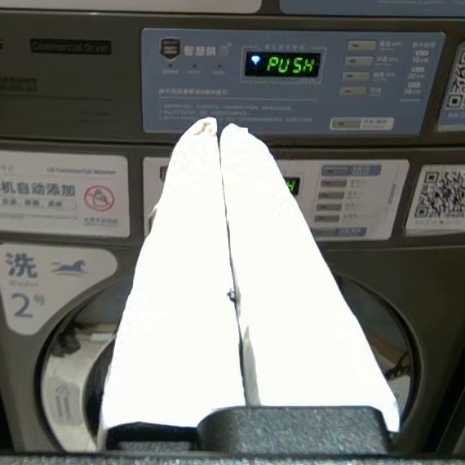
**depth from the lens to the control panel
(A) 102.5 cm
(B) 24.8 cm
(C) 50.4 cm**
C

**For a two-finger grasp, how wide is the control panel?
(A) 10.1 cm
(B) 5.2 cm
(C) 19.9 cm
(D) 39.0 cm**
A

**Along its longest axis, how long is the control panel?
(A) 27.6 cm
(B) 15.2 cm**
A

